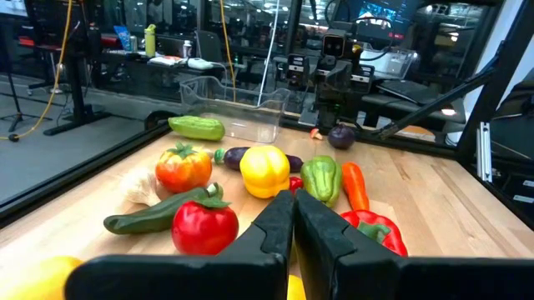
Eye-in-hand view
Slicing the image top to bottom at a point between the red pepper at <373, 224> and the yellow pepper at <264, 165>, would the red pepper at <373, 224> be in the left or right half? Answer in JSON. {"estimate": "right"}
If the gripper shifted slightly left, as seen from its camera, would its distance to the red pepper at <373, 224> become larger or smaller? Answer in JSON. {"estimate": "larger"}
By the rule that equal-sized things look smaller with distance, which of two equal-sized objects at these positions would seem largest, the yellow pepper at <264, 165> or the tomato at <204, 225>? Answer in JSON. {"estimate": "the tomato"}
If the yellow pepper at <264, 165> were moved to exactly where the tomato at <204, 225> is, would it look bigger in the photo? Answer in JSON. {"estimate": "yes"}
Scanning the photo from top to bottom, which of the red pepper at <373, 224> or the yellow pepper at <264, 165> would you reach last? Answer in JSON. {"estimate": "the red pepper"}
